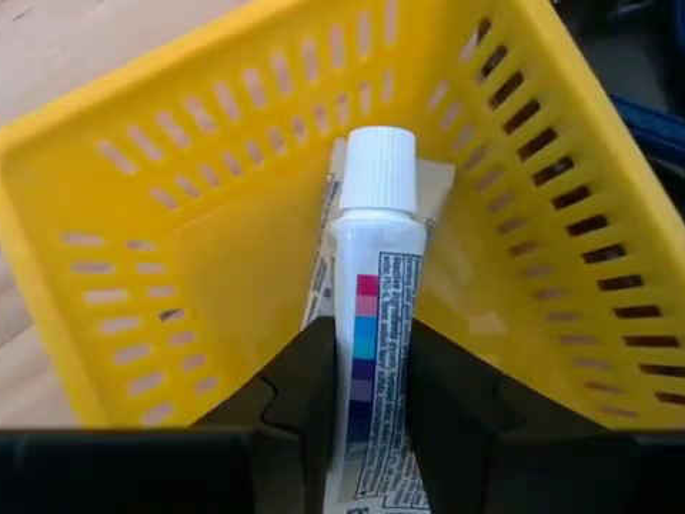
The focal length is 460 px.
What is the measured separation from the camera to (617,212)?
0.091 m

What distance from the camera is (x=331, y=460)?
9.1 centimetres

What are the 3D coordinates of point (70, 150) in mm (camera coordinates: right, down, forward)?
(-55, -21, 90)

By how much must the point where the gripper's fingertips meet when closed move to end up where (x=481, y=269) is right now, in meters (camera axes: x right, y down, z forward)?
(0.036, -0.016, 0.030)

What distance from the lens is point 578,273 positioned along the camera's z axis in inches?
4.29

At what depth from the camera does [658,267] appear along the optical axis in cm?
8.7

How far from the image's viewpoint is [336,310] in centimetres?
9.3

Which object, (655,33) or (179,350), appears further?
(655,33)

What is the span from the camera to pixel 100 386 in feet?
0.281

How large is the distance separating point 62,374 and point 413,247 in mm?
70

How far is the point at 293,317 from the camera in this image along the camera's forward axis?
13.5 centimetres

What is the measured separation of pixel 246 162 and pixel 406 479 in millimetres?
87

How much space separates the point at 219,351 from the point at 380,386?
0.062m

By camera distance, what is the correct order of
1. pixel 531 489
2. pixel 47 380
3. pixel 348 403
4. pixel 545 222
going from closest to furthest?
pixel 531 489 < pixel 348 403 < pixel 545 222 < pixel 47 380

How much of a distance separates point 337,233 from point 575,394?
90mm

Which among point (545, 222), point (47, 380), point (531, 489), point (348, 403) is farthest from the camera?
point (47, 380)

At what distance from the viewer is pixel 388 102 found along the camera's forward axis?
0.132 m

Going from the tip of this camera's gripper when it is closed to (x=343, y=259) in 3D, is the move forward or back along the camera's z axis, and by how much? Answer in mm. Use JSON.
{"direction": "back", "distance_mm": 19}

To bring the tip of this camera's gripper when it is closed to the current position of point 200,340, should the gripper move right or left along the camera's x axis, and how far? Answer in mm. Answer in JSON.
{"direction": "left", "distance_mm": 47}

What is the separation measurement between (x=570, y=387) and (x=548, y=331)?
18 millimetres

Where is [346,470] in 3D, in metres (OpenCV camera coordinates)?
(0.001, 0.042, 0.091)

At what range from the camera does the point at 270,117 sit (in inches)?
4.52

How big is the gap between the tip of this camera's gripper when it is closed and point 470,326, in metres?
0.043

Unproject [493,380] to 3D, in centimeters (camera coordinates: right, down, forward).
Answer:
(2.3, 1.9, 7.3)

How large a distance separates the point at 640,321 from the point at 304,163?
94 mm

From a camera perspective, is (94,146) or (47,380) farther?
(47,380)

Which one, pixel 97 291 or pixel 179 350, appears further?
pixel 179 350
